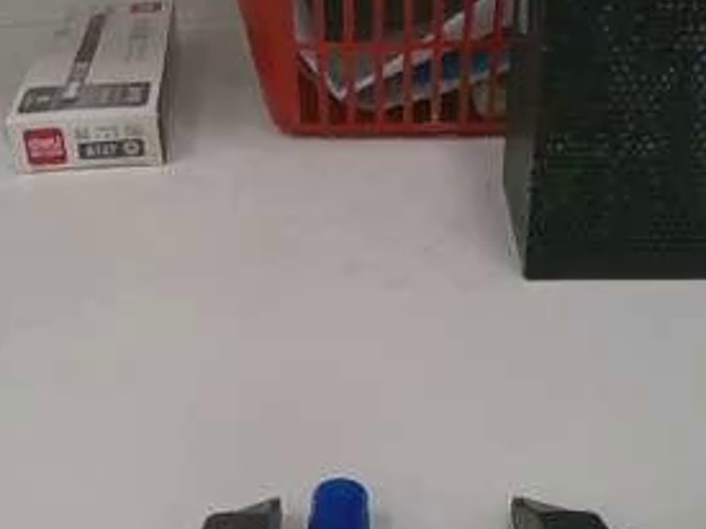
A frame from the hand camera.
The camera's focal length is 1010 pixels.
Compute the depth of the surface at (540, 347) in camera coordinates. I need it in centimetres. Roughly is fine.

28 centimetres

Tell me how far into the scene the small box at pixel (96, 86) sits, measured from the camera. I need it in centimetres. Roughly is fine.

40 centimetres

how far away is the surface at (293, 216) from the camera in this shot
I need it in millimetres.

352 millimetres

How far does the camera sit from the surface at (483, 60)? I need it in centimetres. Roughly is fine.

39 centimetres

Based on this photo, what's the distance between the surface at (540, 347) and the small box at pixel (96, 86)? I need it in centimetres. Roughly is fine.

22 centimetres

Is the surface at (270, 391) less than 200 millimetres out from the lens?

no

